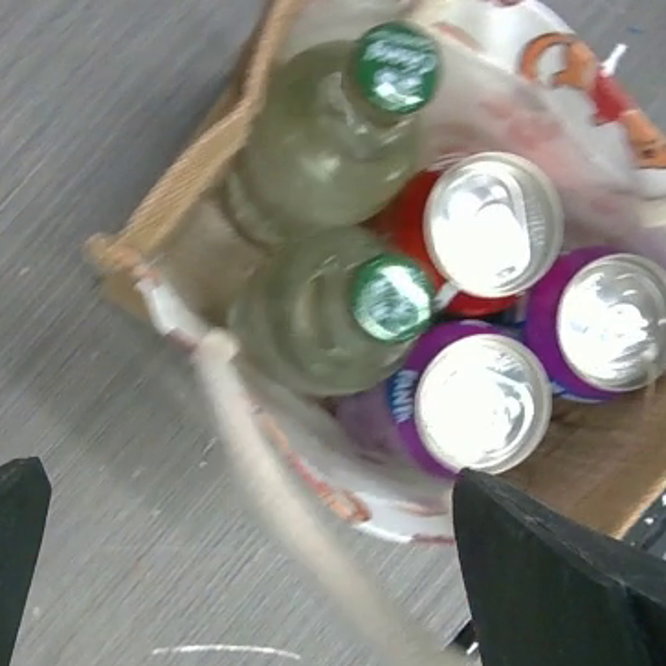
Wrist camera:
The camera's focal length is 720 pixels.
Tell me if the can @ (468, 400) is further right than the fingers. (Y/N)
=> Y
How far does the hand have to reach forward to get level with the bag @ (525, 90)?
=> Something like 17cm.
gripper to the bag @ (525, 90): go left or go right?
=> right
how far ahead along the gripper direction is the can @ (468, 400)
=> Still 9cm.
